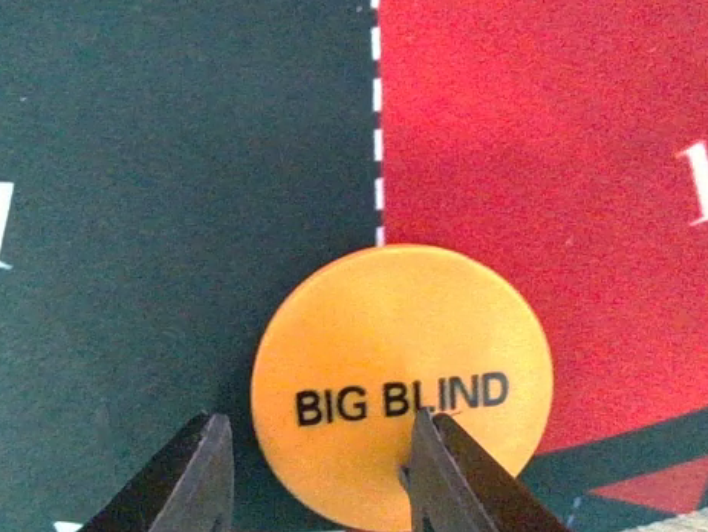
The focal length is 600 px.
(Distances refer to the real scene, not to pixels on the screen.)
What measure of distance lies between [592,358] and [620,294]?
12mm

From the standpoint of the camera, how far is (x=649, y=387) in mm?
108

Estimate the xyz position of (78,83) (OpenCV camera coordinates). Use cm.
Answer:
(-4.1, -2.7, 8.4)

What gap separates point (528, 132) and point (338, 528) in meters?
0.073

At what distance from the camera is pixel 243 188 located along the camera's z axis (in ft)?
0.297

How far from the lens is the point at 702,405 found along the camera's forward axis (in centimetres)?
11.0

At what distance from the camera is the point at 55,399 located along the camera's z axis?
0.093 meters

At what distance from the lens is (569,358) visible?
4.11 inches

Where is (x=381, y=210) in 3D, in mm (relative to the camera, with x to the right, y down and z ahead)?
(4, -9, 95)

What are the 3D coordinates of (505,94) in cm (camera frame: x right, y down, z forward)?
(2.4, -2.7, 9.4)

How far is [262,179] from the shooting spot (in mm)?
91

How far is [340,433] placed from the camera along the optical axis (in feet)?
0.316

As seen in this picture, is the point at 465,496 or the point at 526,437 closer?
the point at 465,496

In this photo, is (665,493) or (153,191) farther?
(665,493)

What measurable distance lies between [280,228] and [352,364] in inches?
0.94

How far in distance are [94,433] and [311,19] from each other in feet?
0.242

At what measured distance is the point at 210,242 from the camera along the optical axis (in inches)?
3.60

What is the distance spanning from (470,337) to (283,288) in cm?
3.0

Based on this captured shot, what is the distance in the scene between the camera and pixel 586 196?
99 mm

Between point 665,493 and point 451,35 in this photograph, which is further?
point 665,493

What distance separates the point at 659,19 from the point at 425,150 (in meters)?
0.042
